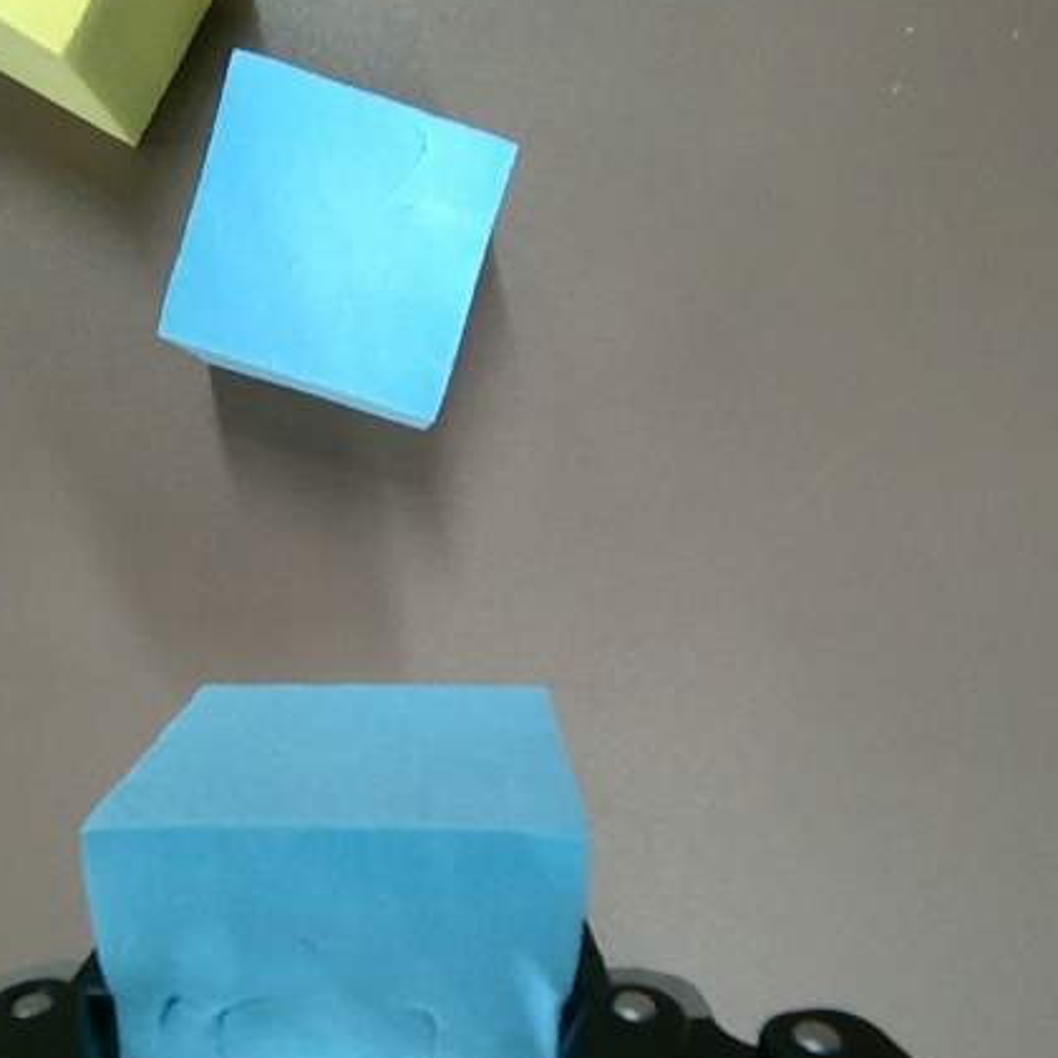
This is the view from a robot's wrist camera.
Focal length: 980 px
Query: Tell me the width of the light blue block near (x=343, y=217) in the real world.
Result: Just about 59 mm.
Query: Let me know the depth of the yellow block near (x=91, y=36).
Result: Maybe 199 mm.
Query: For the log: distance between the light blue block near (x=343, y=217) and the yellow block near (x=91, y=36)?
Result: Straight line: 64 mm.
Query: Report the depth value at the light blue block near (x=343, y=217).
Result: Roughly 199 mm.
